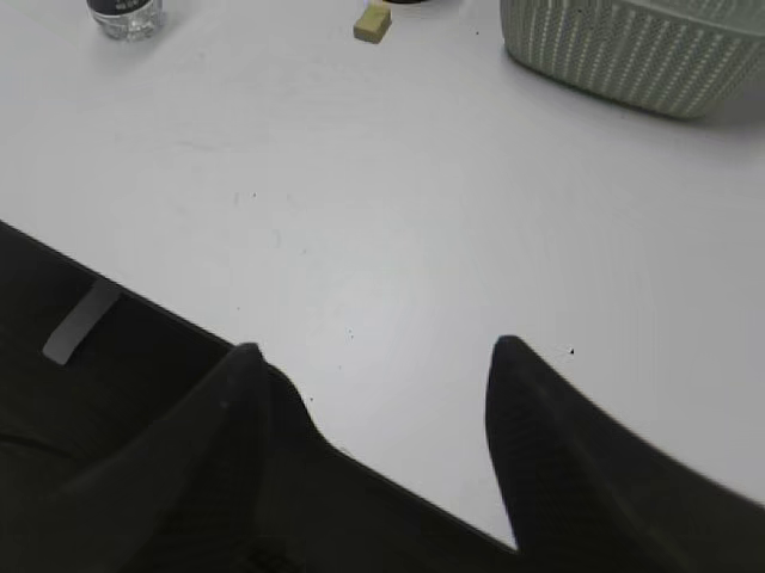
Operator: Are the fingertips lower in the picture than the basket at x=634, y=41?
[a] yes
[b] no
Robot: [a] yes
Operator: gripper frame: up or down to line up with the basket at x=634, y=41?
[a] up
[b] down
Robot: [a] up
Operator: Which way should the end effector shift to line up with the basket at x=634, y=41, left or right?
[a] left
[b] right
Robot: [b] right
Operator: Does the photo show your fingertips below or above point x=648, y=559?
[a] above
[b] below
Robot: [a] above
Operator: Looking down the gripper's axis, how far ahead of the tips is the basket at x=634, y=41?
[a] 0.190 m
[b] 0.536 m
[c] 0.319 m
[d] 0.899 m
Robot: [c] 0.319 m
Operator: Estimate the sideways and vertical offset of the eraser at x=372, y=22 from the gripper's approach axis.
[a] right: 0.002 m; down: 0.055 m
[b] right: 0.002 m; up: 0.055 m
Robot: [b] right: 0.002 m; up: 0.055 m
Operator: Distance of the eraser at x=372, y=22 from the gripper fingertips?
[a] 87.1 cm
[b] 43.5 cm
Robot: [b] 43.5 cm
